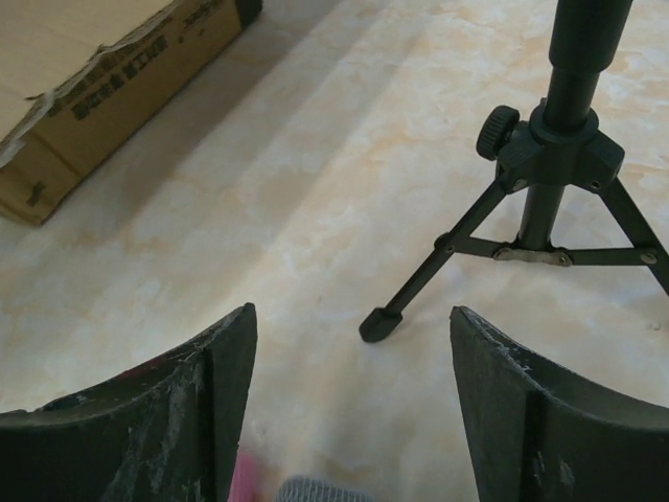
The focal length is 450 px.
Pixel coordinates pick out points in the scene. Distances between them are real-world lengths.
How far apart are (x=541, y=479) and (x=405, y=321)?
0.157m

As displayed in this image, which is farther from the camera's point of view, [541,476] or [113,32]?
[113,32]

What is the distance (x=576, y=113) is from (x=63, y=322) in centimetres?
29.2

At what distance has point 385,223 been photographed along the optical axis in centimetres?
26.7

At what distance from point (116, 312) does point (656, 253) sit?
280mm

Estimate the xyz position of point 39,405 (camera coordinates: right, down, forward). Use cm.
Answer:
(-15.9, 8.4, 25.3)

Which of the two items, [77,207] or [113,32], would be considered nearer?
[113,32]

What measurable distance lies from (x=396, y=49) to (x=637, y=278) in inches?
9.73

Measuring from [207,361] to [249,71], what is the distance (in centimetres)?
33.4

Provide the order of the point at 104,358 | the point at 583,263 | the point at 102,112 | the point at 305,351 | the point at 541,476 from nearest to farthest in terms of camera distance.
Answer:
the point at 541,476 < the point at 583,263 < the point at 305,351 < the point at 104,358 < the point at 102,112

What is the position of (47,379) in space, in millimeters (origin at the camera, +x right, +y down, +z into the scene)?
(-160, 72, 262)

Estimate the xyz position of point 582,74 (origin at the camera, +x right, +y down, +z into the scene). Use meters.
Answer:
(0.074, -0.053, 0.129)

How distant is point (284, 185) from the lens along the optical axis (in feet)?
0.990

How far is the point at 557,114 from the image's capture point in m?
0.144

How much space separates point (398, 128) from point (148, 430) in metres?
0.270

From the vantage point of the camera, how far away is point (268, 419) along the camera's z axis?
220mm

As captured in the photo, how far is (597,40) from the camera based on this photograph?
120mm

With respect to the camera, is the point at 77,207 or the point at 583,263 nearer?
the point at 583,263

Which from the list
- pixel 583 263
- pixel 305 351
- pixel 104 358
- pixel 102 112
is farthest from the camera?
pixel 102 112

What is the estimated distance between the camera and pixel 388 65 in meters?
0.349

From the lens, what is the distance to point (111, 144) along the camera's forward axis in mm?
354

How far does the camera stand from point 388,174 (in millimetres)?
287

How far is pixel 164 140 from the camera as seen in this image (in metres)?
0.357
